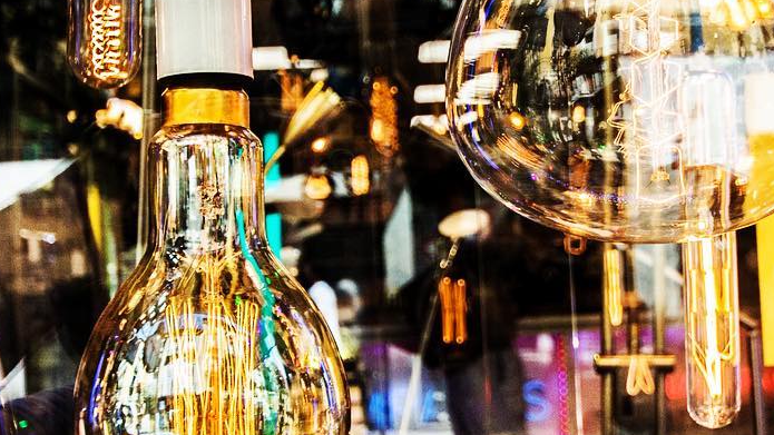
**Question:** need width of the vertical filament tube at (712, 332)
(in inches) Number only.
**Answer:** 1.0

**Question:** What distance separates the vertical filament tube at (712, 332) from the camera? (in inches) Number only.
**Answer:** 34.3

